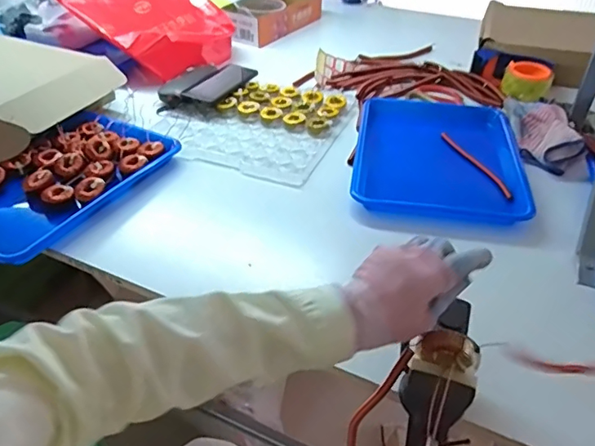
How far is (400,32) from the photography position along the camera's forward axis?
5.139 feet

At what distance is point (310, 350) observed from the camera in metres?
0.396

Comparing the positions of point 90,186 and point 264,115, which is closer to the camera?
point 90,186

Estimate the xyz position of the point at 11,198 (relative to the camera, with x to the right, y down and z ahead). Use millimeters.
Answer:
(-429, -36, 757)

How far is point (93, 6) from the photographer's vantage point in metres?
1.080

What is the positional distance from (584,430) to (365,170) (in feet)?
1.483

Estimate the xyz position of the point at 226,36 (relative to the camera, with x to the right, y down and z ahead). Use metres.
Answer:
(-0.153, -0.402, 1.098)

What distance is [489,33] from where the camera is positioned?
1.076 meters

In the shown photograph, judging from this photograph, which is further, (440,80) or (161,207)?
(440,80)

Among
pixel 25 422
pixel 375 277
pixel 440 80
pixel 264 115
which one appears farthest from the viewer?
pixel 440 80

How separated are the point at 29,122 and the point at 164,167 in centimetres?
23.5

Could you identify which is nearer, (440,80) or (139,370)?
(139,370)

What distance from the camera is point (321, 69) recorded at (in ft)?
3.480

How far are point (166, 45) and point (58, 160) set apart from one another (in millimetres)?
358

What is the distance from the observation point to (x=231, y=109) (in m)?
0.933

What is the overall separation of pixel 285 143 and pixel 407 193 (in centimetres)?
23.0

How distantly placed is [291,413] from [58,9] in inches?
43.31

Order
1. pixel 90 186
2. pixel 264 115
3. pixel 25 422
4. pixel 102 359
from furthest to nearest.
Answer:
pixel 264 115, pixel 90 186, pixel 102 359, pixel 25 422

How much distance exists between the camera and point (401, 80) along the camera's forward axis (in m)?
1.041

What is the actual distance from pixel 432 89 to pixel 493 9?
29.4cm

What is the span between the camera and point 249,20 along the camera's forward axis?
1.187 meters

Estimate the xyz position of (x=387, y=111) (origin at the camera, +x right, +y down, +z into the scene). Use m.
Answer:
(0.161, -0.200, 0.924)

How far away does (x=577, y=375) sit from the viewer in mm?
469
